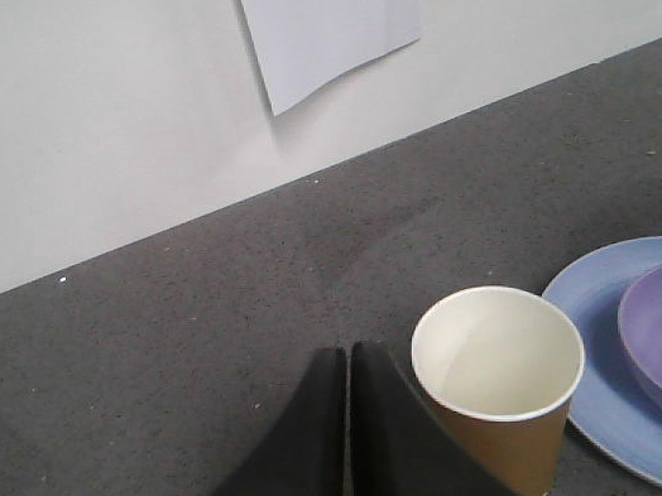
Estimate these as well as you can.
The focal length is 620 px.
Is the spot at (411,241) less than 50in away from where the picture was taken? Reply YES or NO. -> YES
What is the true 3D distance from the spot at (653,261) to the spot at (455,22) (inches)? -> The estimated distance from the spot at (455,22) to the spot at (653,261) is 13.3in.
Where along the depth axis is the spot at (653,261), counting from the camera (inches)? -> The estimated depth of the spot at (653,261) from the camera is 18.8in.
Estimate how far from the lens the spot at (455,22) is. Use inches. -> The scene depth at the spot at (455,22) is 26.1in.
